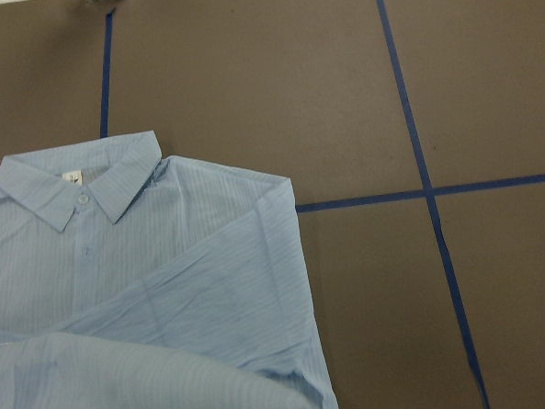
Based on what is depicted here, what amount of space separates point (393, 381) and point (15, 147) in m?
0.545

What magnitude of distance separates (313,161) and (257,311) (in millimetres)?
195

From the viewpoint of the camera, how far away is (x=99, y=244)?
49.6 centimetres

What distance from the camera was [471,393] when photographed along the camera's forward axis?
41.6 cm

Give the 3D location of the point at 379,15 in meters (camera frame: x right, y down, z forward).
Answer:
(0.152, -0.270, 0.608)

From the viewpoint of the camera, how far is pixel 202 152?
1.780 feet

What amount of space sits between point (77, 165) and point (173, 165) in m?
0.124

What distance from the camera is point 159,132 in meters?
0.558

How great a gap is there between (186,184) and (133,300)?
149 mm

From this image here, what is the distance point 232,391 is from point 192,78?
18.07 inches

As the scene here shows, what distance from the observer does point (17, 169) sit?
54.6cm

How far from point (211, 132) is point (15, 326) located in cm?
31.9

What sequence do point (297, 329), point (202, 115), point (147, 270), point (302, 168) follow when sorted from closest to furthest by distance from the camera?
1. point (297, 329)
2. point (147, 270)
3. point (302, 168)
4. point (202, 115)

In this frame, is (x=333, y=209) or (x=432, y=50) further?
(x=432, y=50)

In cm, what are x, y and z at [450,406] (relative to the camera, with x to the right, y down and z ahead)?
(17.4, 19.8, 41.3)

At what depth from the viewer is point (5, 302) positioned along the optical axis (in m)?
0.479

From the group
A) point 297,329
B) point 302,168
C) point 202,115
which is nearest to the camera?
point 297,329

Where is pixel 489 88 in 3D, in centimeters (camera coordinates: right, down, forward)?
(28.1, -15.0, 55.1)

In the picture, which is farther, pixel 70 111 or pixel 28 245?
pixel 70 111

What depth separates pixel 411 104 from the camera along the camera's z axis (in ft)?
1.803

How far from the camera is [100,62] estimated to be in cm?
60.8

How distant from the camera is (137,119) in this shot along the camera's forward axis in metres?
0.568

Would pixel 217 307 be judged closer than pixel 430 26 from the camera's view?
Yes
